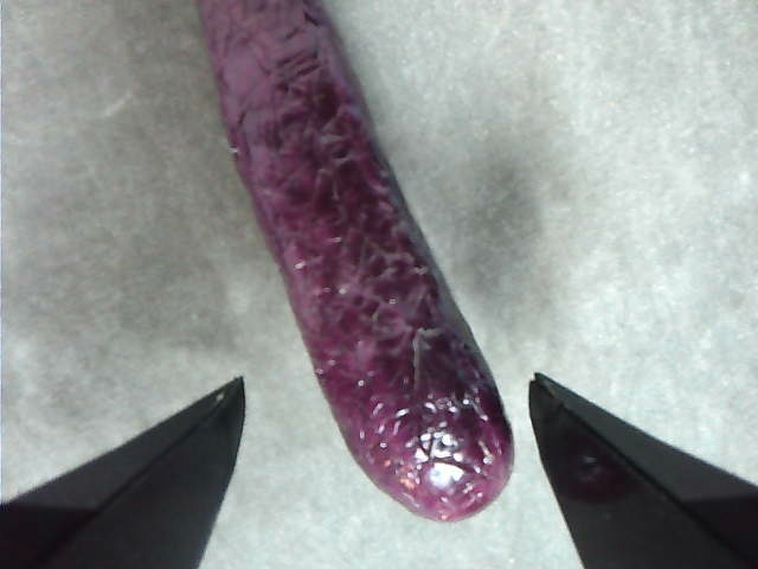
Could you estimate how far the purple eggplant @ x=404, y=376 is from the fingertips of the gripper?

1.2 cm

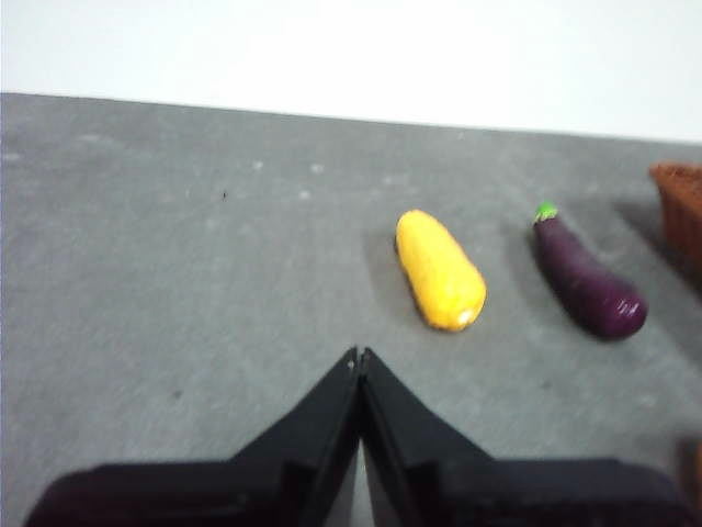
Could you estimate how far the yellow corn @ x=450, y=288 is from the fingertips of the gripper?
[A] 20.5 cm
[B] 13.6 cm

A

